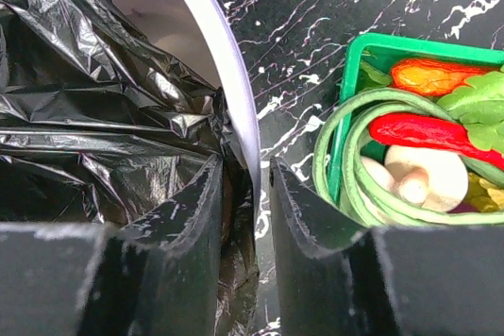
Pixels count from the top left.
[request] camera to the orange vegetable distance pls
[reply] approximately 33.7 cm
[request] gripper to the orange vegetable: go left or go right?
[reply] right
